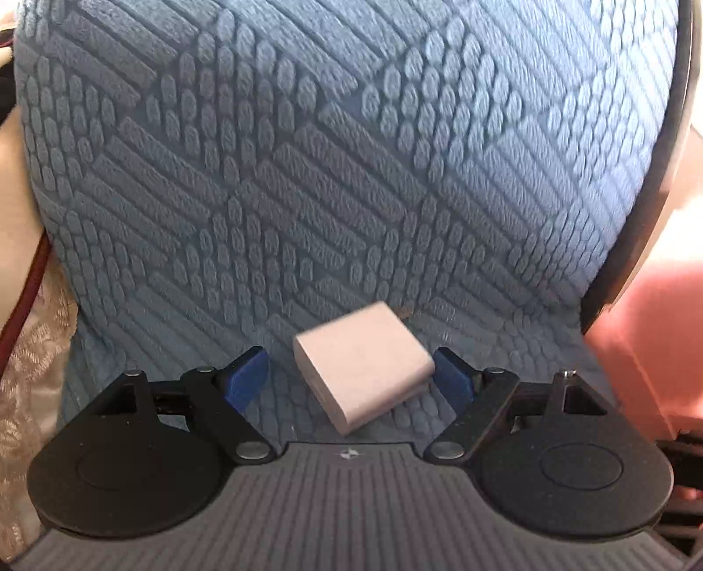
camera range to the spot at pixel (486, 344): 191 mm.
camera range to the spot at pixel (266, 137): 121 mm.
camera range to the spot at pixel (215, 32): 91 mm.
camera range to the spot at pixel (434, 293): 183 mm.
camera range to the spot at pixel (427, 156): 135 mm.
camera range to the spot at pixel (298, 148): 126 mm.
